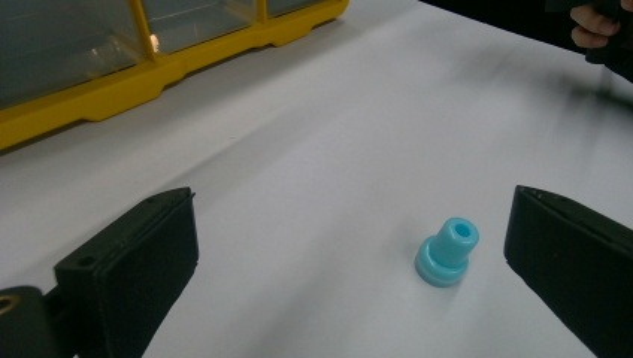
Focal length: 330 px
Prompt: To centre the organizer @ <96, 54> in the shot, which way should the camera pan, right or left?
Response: left

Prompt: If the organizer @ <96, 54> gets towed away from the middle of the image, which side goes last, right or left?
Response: right

